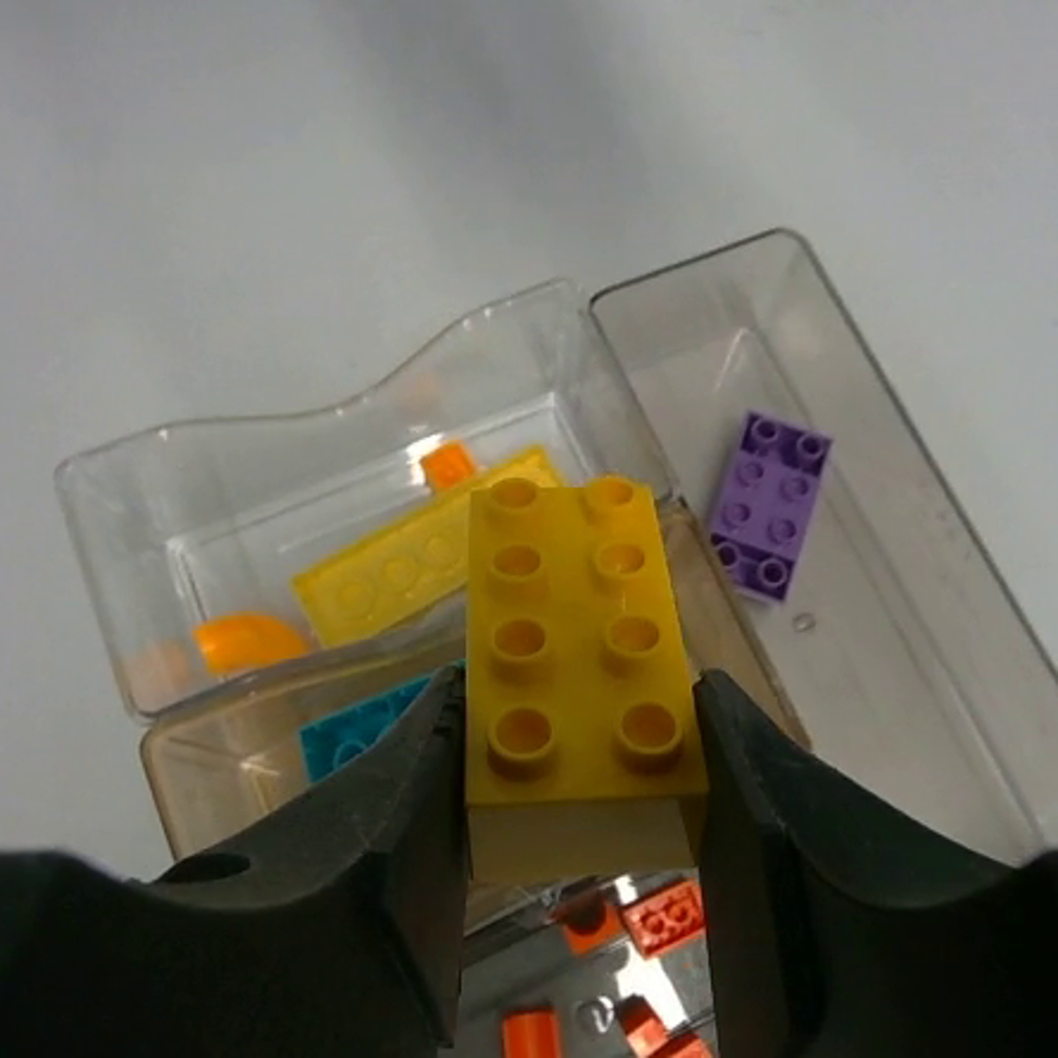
Which 3D move takes the purple block at (x=769, y=490) to the yellow brick at (x=583, y=752), stated as camera left/right, up/down and forward/back distances? I need it in cm.
left by 6.0 cm, down by 4.7 cm and back by 19.3 cm

Is a gripper opening of 2 cm wide enough to fit around the yellow brick at (x=583, y=752)?
no

